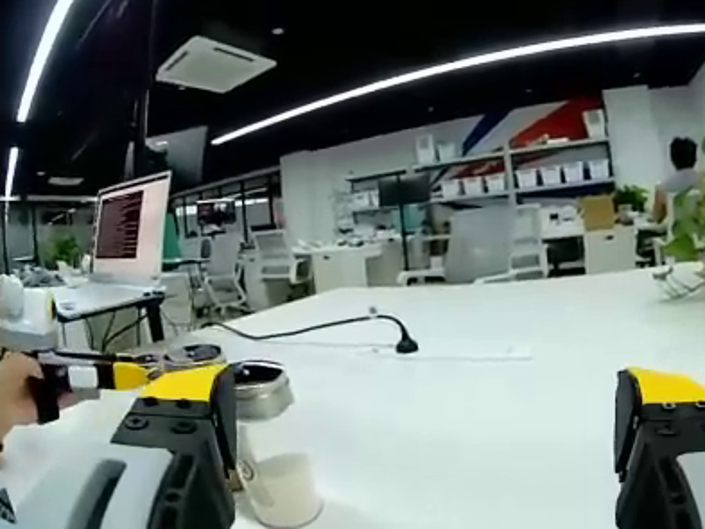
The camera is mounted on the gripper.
The point at <348, 198> is farther from the camera than the point at <492, 354> by 4.97 meters.
The depth of the point at <316, 124> is 5.16 meters.
In camera coordinates, the point at <374, 250> has a depth of 4.09 meters.
